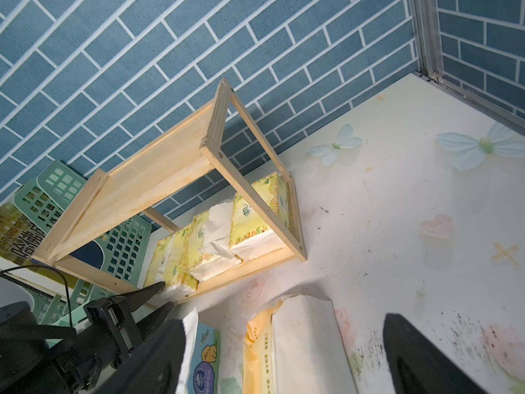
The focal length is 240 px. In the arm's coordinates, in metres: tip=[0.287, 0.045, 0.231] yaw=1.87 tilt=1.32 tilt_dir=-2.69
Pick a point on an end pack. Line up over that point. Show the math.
End pack: at (170, 256)
Spot straight below the gripper: below the picture
Offset right in the picture ≈ -0.325 m
Offset up in the picture ≈ 0.209 m
Picture right, in the arm's axes = (cos(yaw), sin(yaw)) = (cos(1.87), sin(1.87)) = (-0.295, 0.956)
Picture up, in the arm's axes = (-sin(yaw), cos(yaw)) = (-0.956, -0.295)
Move = offset right × picture right + offset up × picture up = -0.325 × (-0.295, 0.956) + 0.209 × (-0.956, -0.295) = (-0.104, -0.372) m
Target = tip + move = (0.287, 0.045) + (-0.104, -0.372) = (0.183, -0.327) m
Distance to move = √((-0.104)² + (-0.372)²) = 0.386 m
Already lined up (within 0.02 m)? 0.386 ≥ 0.02, so no
